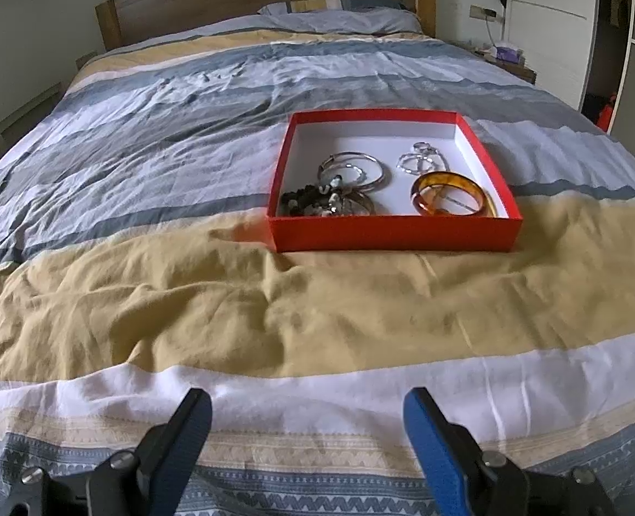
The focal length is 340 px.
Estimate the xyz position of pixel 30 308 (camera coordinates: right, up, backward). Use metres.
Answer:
(-0.266, -0.036, -0.226)

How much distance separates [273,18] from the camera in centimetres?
126.2

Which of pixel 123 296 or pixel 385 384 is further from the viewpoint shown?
pixel 123 296

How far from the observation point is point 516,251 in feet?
0.827

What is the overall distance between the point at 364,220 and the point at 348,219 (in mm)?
11

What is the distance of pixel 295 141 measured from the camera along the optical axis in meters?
0.371

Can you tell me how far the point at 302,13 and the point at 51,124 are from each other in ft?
3.865

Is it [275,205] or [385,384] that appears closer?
[385,384]

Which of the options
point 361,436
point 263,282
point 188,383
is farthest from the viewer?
point 263,282

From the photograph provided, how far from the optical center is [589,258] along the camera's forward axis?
23.8 cm

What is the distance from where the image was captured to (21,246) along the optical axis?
312 mm

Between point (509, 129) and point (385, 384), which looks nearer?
point (385, 384)

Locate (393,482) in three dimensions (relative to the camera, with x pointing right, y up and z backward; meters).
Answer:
(0.036, -0.100, -0.124)

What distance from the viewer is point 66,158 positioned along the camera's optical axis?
19.67 inches

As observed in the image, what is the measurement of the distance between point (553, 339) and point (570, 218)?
161 mm

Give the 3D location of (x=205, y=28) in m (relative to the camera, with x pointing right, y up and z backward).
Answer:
(-0.500, 1.094, -1.243)

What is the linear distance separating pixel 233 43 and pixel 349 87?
3.080 ft

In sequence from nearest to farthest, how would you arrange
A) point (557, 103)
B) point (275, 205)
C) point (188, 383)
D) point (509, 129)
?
point (188, 383), point (275, 205), point (509, 129), point (557, 103)

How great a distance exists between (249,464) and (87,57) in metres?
2.354

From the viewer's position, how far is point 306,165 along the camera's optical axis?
0.357m

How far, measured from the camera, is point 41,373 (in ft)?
0.583

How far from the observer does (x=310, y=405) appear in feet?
0.512

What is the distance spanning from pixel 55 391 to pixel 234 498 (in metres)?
0.145
